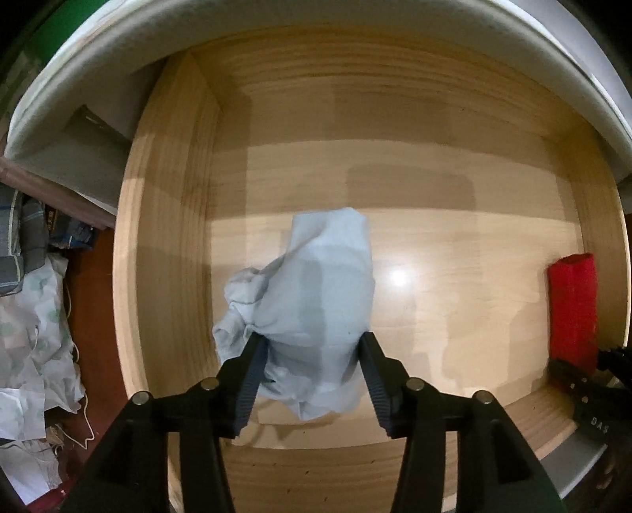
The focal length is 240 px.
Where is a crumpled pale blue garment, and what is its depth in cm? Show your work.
Location: (328, 276)
Opposite edges: (227, 302), (370, 319)
Size in the image = √((370 − 227)² + (319 − 302)²) = 144 px
Physical size ≈ 7.0 cm
Depth = focal length × physical size ÷ size in the image = 240 × 7.0 ÷ 144 = 11.7 cm
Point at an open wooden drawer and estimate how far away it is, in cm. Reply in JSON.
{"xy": [166, 237], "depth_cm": 10.3}
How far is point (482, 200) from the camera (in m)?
0.148
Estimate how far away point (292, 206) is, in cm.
15.1
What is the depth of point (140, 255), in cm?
8.3
